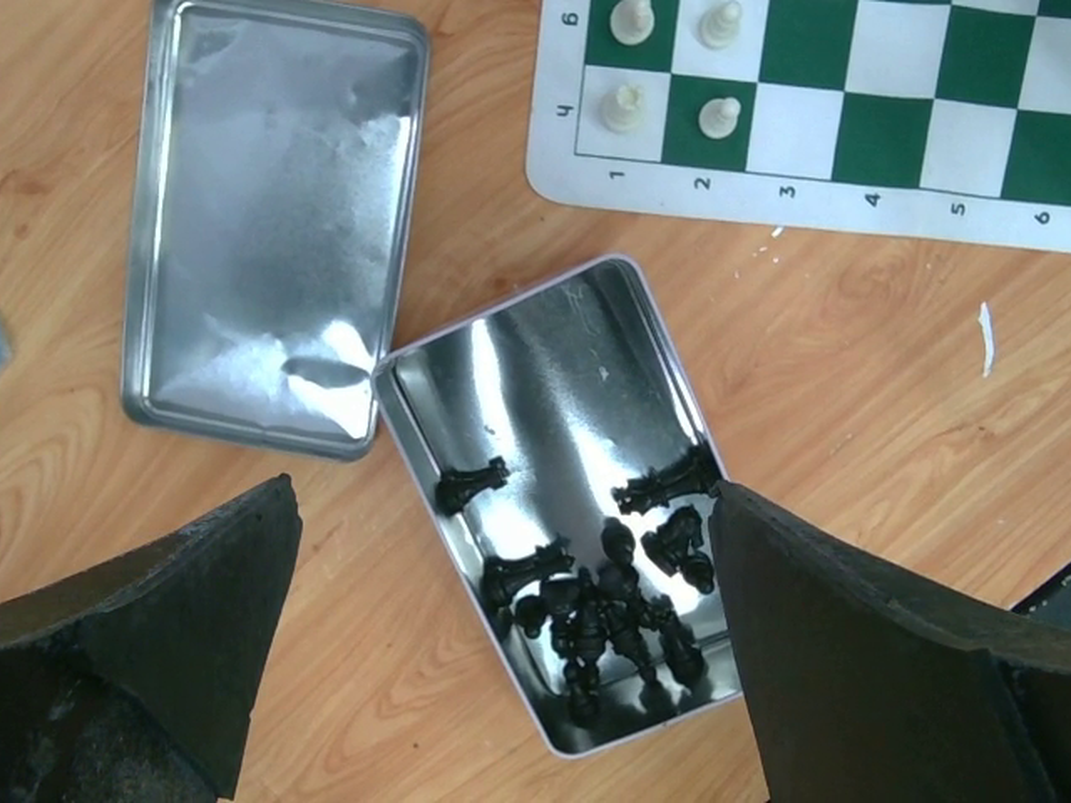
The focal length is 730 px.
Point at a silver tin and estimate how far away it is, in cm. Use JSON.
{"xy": [286, 79], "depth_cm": 31.1}
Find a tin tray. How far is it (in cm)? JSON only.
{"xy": [543, 385], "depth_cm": 33.0}
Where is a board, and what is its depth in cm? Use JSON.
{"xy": [973, 121], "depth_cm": 30.6}
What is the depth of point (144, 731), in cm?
8.6
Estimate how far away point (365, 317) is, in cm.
32.7
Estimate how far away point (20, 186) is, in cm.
32.5
